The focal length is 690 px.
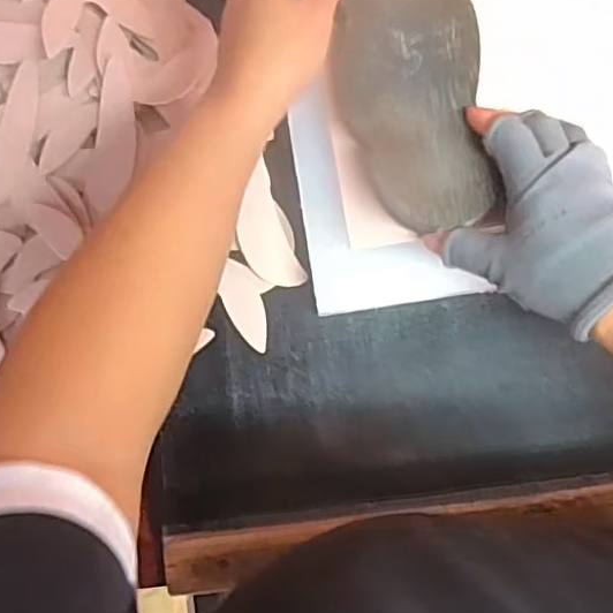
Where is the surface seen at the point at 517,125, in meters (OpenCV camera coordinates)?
(0.115, -0.098, 0.392)

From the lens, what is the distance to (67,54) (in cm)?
46.9

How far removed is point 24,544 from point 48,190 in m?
0.283

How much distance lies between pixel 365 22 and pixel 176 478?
12.12 inches

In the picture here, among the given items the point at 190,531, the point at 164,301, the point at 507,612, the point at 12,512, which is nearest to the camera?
the point at 507,612

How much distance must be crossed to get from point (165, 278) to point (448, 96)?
215 millimetres

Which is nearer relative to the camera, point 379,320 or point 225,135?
point 225,135

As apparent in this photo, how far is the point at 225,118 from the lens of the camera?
34.0 cm

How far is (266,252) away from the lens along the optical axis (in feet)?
1.513

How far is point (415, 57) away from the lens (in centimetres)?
43.2

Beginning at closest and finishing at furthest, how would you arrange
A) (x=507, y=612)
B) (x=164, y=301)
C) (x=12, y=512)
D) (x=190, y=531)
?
(x=507, y=612) → (x=12, y=512) → (x=164, y=301) → (x=190, y=531)

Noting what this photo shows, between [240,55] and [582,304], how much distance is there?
0.221m

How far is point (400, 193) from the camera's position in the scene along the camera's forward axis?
415 mm

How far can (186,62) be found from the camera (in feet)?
1.585

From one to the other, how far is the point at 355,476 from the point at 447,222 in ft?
0.540

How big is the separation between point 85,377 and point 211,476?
17.5cm

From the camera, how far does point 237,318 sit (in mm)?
455

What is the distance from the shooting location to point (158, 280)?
316 mm

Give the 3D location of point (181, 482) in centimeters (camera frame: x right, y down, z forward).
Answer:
(-8.1, 11.4, 43.5)

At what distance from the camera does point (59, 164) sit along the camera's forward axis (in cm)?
45.7

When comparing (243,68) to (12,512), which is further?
(243,68)

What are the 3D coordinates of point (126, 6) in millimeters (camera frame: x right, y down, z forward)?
(-124, -203, 479)

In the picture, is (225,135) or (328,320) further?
(328,320)
